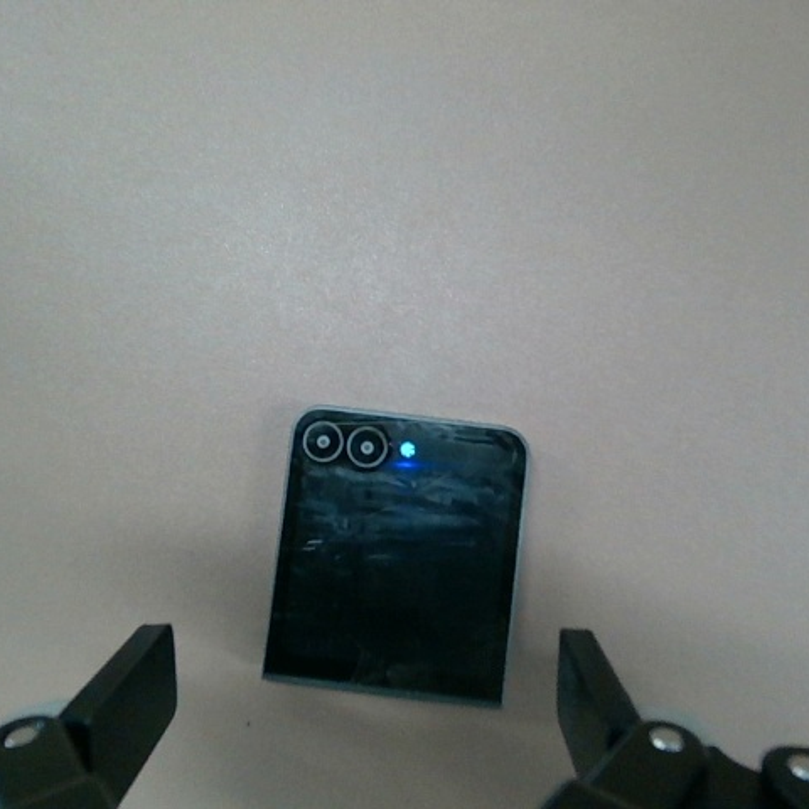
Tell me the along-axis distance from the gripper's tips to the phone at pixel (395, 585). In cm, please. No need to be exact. 3 centimetres in the pointing direction.
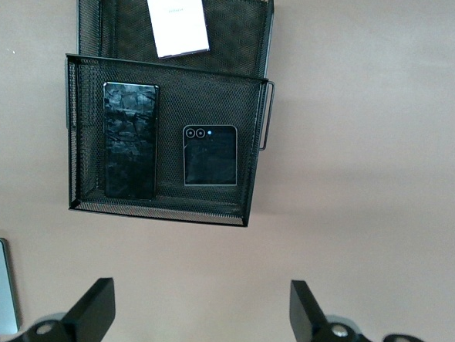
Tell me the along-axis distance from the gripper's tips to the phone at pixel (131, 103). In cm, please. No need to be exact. 24 centimetres in the pointing direction.
